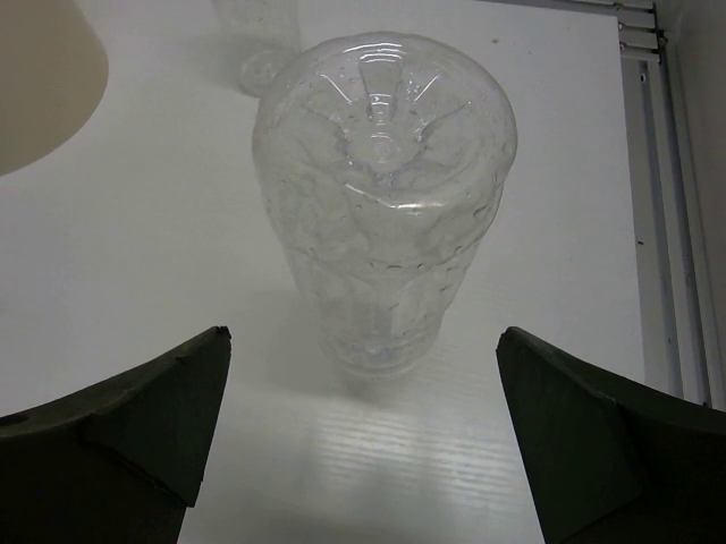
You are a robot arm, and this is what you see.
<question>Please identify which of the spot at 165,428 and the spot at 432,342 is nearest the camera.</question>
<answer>The spot at 165,428.</answer>
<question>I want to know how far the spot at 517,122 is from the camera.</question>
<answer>0.370 m.</answer>
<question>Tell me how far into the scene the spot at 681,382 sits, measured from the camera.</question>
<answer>0.289 m.</answer>
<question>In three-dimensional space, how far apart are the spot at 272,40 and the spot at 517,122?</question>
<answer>0.213 m.</answer>
